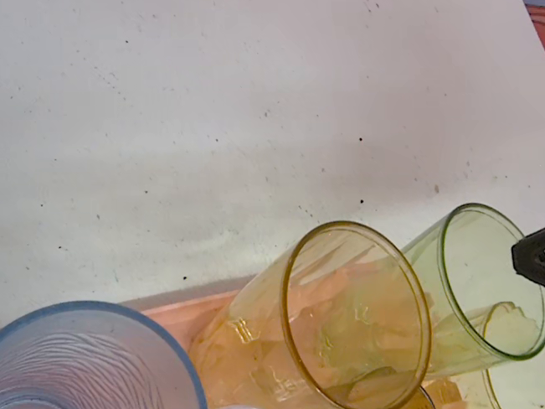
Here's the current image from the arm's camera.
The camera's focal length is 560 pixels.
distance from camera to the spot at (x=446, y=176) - 0.541 m.
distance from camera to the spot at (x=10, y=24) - 0.377 m.
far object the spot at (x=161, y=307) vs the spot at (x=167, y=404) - The spot at (x=161, y=307).
